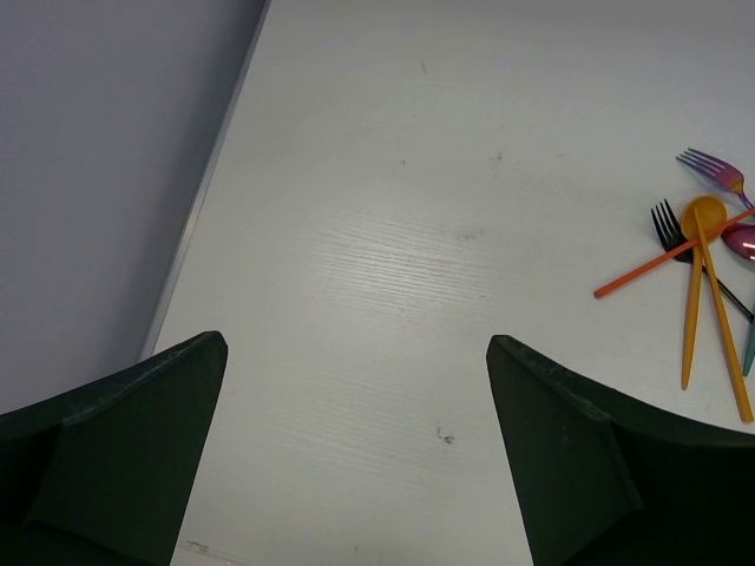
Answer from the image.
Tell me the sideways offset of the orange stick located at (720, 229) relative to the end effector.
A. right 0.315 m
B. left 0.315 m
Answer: A.
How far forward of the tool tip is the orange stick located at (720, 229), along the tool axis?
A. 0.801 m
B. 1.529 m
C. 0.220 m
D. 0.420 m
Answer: C.
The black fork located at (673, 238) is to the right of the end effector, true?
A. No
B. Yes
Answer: B.
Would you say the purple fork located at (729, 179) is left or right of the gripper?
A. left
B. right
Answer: B.
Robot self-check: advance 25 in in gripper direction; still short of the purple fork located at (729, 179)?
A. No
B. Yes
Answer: A.
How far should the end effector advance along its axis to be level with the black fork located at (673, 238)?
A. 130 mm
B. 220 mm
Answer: B.
